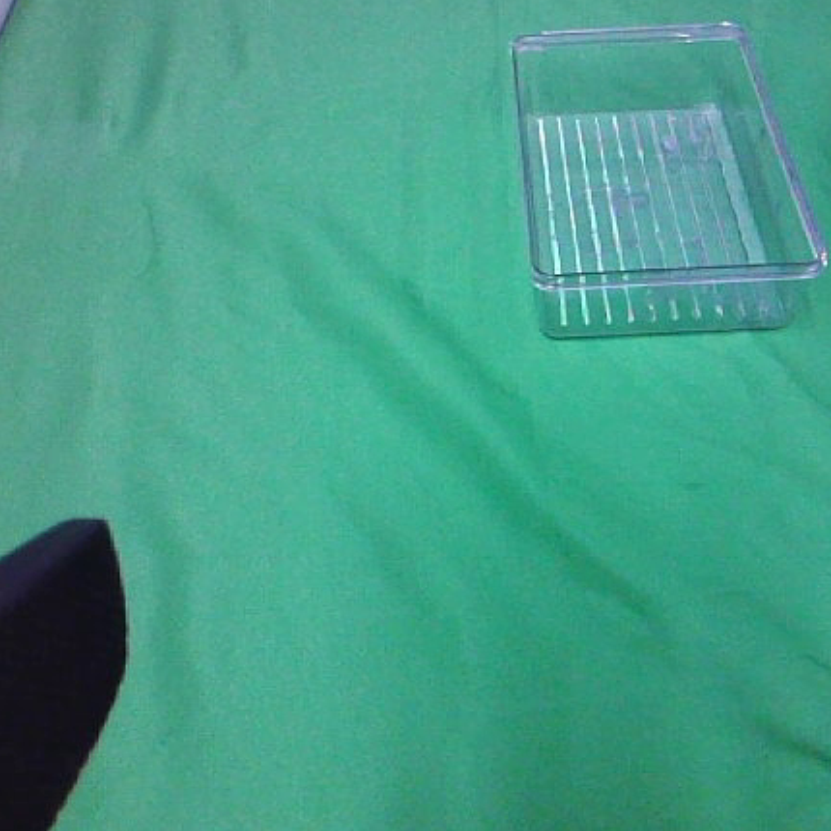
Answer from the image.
What's the forward offset of the green cloth at pixel (472, 573) from the fingertips along the tool axis?
[A] 223 mm
[B] 328 mm
[C] 151 mm
A
